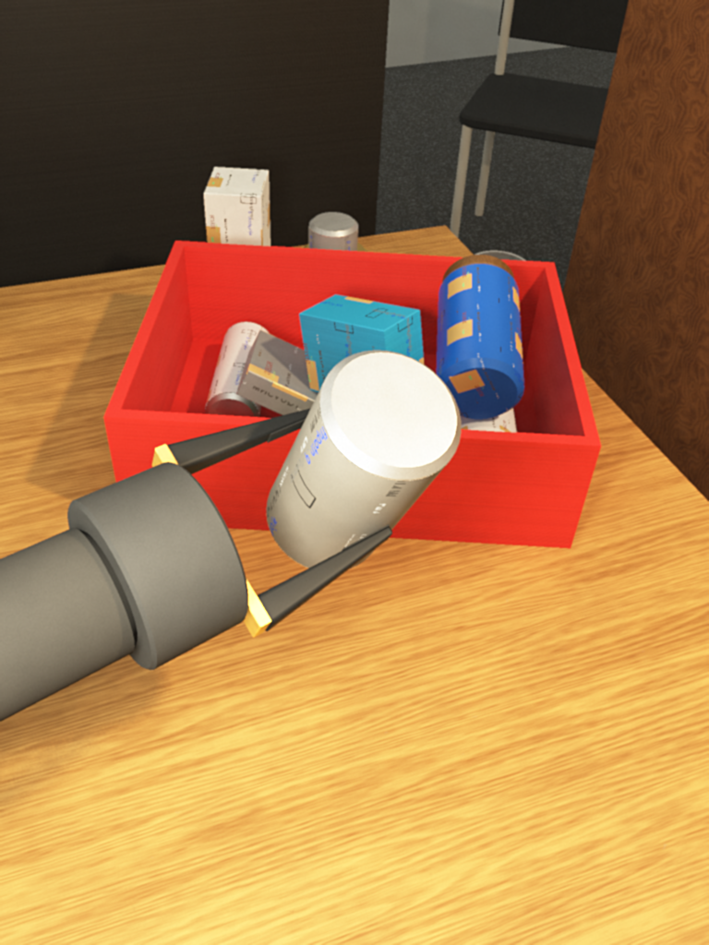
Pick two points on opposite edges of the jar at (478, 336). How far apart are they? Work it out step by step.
Real size ≈ 7.3 cm
Edge pixels: (437, 339), (519, 334)
Size in the image = sqrt((519 - 437)^2 + (339 - 334)^2) = 82 px
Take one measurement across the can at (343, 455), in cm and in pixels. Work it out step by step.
Real size ≈ 6.2 cm
Edge pixels: (299, 433), (421, 493)
Size in the image = sqrt((421 - 299)^2 + (493 - 433)^2) = 136 px
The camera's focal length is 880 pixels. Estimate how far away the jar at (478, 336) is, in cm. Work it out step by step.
Distance = focal length * real size / size in the image = 880 * 7.3 / 82 = 78.3 cm
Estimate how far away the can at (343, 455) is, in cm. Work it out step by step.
Distance = focal length * real size / size in the image = 880 * 6.2 / 136 = 40.1 cm
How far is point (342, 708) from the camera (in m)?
0.657
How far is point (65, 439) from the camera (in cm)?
87.1
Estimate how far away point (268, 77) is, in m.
1.302
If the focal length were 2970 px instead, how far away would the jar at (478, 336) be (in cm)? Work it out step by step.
Distance = focal length * real size / size in the image = 2970 * 7.3 / 82 = 264.4 cm
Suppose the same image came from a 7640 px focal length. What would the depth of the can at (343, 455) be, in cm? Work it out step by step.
Distance = focal length * real size / size in the image = 7640 * 6.2 / 136 = 348.3 cm
